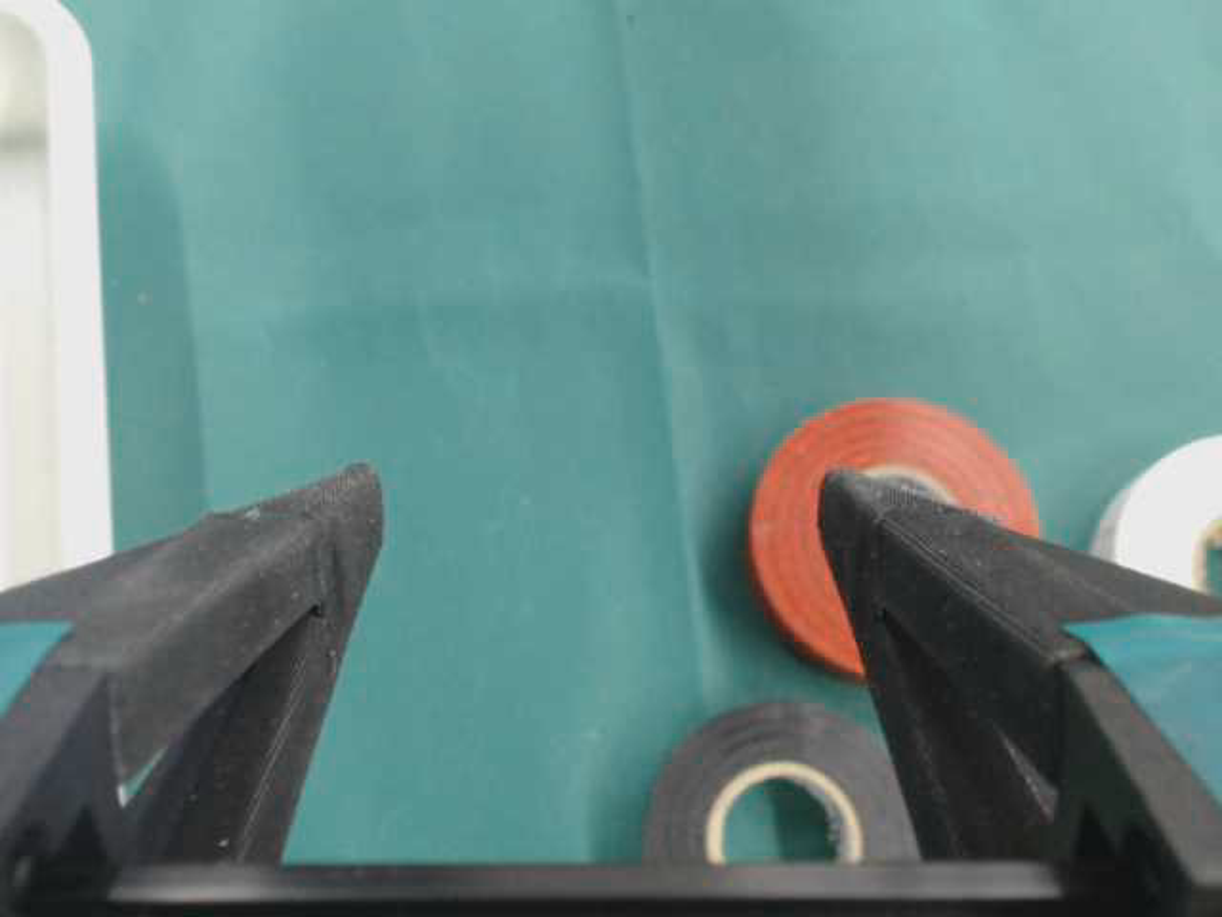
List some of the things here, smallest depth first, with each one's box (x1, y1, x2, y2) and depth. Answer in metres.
1. black tape roll: [643, 703, 918, 864], 0.295 m
2. white tape roll: [1090, 436, 1222, 592], 0.315 m
3. red tape roll: [748, 399, 1039, 678], 0.319 m
4. white plastic tray: [0, 0, 113, 588], 0.332 m

